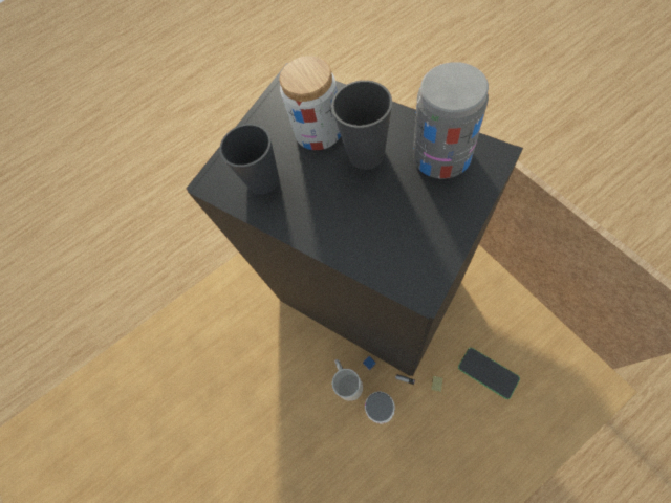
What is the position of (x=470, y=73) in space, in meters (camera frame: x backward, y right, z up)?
(-0.517, 0.169, 0.223)

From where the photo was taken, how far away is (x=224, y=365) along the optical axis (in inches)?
46.98

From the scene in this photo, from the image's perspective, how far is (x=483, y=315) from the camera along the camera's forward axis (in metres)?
1.157

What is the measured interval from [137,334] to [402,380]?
806mm

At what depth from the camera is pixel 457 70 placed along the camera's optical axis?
1.712 feet

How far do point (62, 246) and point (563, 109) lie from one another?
3.092 m

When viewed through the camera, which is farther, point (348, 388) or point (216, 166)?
point (348, 388)

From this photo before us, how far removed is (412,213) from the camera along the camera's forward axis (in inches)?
24.13

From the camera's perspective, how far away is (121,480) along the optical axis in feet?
3.623

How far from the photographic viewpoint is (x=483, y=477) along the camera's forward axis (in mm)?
1003

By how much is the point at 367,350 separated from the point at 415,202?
62.6cm

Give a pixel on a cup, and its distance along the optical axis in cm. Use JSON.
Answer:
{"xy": [247, 151], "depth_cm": 64.1}

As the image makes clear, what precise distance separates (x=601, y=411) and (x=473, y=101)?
928 mm

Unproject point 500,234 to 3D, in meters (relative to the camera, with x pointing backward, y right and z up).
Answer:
(-1.489, 0.596, 0.062)

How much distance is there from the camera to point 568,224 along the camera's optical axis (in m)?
1.153

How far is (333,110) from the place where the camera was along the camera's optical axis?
0.562 m

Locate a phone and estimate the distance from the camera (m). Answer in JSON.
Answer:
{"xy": [489, 373], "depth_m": 1.087}

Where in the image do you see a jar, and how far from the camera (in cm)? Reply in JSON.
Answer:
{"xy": [449, 118], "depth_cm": 51.2}

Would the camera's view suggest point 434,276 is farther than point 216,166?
No

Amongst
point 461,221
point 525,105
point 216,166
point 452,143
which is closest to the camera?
point 452,143
